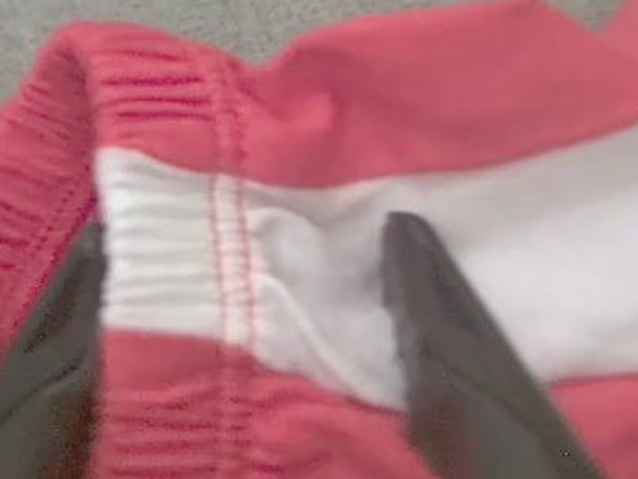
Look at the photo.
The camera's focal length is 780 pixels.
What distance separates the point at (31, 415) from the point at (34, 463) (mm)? About 5 mm.
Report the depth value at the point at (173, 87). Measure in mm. 99 mm from the camera.
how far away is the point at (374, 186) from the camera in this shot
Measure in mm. I'd estimate 108 mm.
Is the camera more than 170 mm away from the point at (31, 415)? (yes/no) no
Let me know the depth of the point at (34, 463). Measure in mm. Depth: 71 mm.
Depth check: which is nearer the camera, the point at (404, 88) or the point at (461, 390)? It's the point at (461, 390).
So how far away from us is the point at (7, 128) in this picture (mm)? Maybe 100 mm.
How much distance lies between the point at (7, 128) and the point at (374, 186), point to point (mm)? Close to 50 mm.
